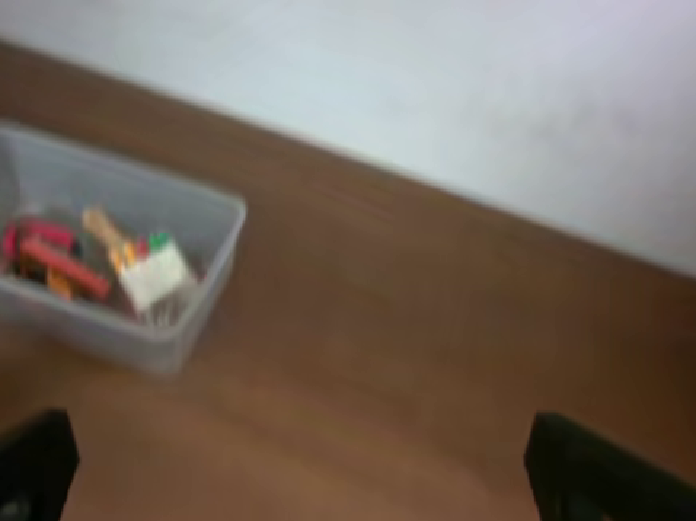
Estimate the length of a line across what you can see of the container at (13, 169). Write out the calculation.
Real size ≈ 20.1 cm
Edge pixels: (15, 322), (80, 145)
Size in the image = √((80 - 15)² + (322 - 145)²) = 189 px
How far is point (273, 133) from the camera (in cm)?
77.6
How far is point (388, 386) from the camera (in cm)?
49.5
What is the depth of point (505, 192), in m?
0.71
